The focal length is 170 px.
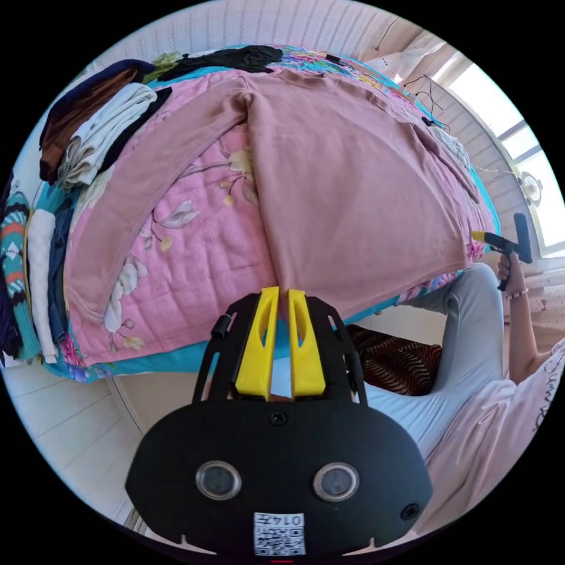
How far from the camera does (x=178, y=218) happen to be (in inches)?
7.21

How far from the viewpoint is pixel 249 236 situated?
0.198 meters

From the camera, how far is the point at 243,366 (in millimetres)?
68

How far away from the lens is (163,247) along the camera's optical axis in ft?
0.586

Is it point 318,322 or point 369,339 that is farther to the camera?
point 369,339

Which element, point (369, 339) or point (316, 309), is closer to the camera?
point (316, 309)

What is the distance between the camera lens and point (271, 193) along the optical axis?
194mm

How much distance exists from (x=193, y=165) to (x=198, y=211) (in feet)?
0.285

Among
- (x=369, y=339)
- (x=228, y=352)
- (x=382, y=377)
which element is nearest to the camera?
(x=228, y=352)

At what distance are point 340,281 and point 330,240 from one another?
0.055 meters

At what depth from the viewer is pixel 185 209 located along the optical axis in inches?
7.30

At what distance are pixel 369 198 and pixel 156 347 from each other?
1.299 ft

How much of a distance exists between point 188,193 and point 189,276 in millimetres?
118

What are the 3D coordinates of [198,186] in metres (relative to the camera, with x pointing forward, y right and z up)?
(0.188, -0.122, 0.144)

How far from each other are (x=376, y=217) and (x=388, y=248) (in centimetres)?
5.2

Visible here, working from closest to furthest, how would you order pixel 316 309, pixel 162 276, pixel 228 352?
pixel 228 352 < pixel 316 309 < pixel 162 276

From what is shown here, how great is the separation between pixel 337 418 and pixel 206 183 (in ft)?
0.896

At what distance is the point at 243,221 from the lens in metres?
0.197

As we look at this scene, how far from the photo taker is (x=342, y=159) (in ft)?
0.713

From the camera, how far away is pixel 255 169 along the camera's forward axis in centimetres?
19.8

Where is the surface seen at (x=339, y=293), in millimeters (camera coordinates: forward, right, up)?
(215, 74, -6)

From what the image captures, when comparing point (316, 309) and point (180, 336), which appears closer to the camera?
point (316, 309)

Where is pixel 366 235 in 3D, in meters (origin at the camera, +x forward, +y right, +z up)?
(0.215, 0.118, 0.078)
